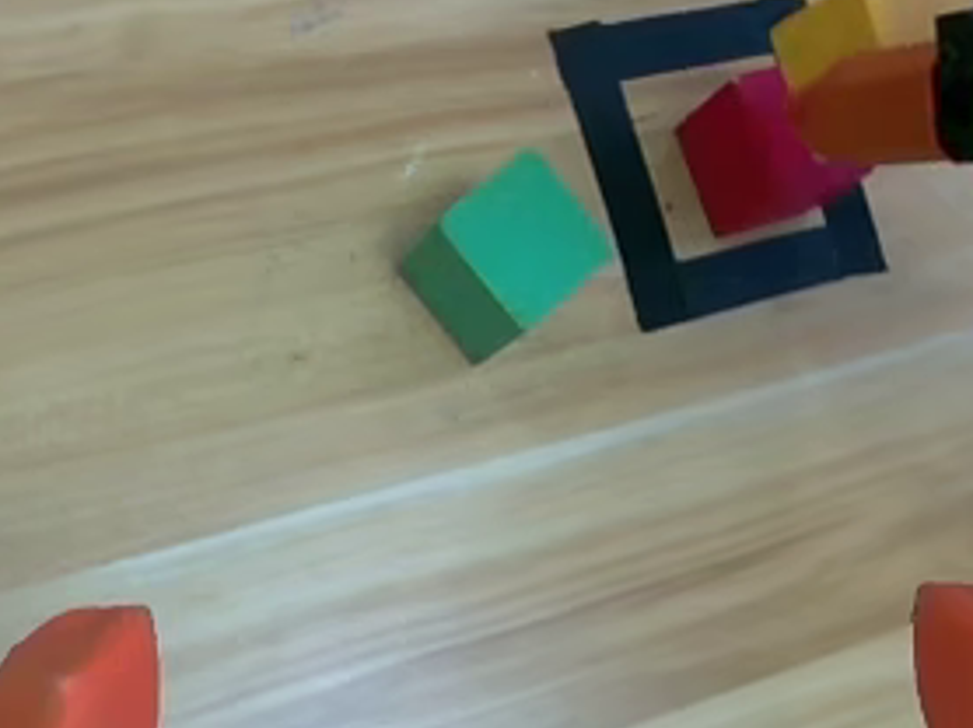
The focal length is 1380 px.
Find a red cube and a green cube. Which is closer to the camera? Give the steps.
Red cube: at (757, 176), depth: about 42.9 cm
Green cube: at (516, 246), depth: about 38.9 cm
Depths: 38.9 < 42.9
Closer to the camera: green cube
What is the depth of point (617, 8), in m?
0.456
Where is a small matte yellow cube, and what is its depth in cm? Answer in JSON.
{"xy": [883, 8], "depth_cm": 36.8}
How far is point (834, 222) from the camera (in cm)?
47.5
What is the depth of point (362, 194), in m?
0.419
